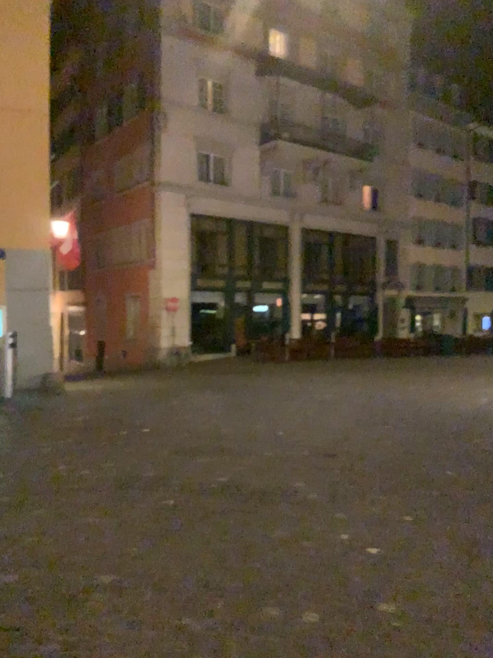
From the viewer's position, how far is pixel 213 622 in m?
2.81

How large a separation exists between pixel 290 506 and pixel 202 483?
889mm

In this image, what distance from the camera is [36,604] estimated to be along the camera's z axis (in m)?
2.98

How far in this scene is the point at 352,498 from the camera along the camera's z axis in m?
4.55

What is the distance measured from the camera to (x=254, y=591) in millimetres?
3115

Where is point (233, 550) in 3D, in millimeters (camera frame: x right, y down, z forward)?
(-77, 1489, 3611)

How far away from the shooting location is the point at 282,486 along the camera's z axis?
483cm

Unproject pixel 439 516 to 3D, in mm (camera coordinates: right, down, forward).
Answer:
(1469, 1477, 4195)

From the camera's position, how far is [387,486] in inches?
190

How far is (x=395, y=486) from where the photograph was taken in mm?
4824

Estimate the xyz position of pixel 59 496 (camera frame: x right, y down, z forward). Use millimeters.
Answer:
(-1554, 1451, 4609)

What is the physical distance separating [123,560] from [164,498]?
1074 millimetres

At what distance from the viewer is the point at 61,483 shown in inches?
193

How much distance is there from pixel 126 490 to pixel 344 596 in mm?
2271

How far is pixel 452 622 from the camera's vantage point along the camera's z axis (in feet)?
9.39
